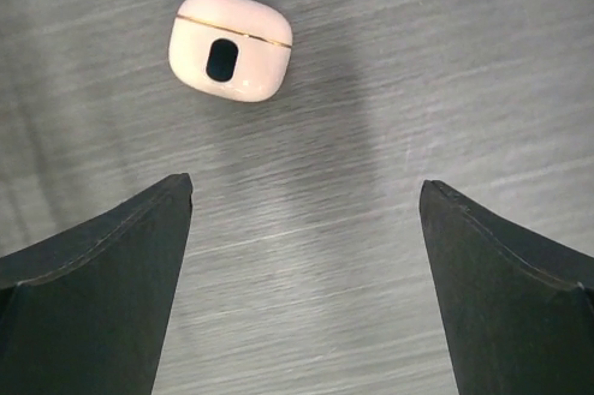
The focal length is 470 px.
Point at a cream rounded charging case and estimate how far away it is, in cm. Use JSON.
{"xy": [231, 42], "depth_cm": 20.4}
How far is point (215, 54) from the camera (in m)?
0.205
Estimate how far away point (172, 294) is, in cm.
13.1
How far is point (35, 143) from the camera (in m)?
0.236
